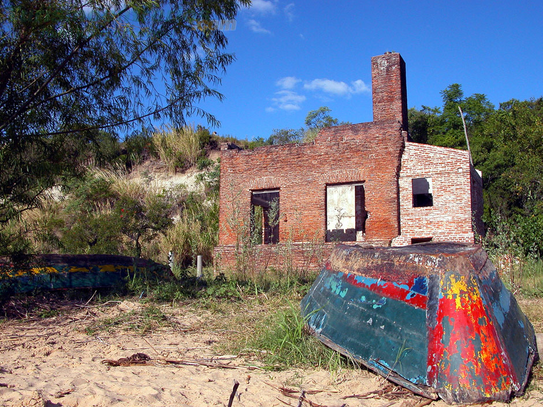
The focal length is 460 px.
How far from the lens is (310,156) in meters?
16.7

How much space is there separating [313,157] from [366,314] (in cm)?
1324

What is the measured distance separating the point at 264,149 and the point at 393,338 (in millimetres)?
14356

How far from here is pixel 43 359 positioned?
429 cm

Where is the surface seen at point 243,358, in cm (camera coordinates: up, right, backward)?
(-146, -26, -432)

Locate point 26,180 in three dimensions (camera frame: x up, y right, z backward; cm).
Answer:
(32, -344, -649)

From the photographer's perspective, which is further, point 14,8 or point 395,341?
point 14,8

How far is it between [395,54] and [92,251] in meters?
13.7

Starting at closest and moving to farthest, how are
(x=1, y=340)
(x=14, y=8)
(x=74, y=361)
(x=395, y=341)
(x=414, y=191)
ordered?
(x=395, y=341)
(x=74, y=361)
(x=1, y=340)
(x=14, y=8)
(x=414, y=191)

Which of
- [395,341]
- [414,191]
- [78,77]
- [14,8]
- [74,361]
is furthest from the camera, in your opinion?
[414,191]

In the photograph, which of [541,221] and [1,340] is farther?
[541,221]

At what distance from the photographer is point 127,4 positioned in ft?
22.1

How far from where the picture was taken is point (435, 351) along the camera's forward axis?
316cm

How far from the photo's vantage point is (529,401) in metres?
3.16

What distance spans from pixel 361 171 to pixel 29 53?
11.5m

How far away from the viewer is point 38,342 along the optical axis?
493cm

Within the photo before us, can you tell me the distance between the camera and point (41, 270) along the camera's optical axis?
6871mm

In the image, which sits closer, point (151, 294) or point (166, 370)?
point (166, 370)

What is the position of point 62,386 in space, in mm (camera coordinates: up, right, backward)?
(-1343, -1536, -3385)

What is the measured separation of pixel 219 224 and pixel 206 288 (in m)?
10.3

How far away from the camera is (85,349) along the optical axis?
470 centimetres

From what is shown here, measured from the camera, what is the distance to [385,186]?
15.6 metres

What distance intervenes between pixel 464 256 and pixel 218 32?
232 inches
